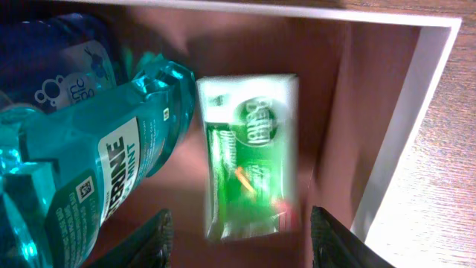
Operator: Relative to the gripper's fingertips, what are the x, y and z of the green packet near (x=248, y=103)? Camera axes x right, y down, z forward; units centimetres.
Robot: (0.7, -5.1, 3.9)
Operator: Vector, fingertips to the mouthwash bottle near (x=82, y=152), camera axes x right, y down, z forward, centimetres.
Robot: (-4.6, -2.9, -2.2)
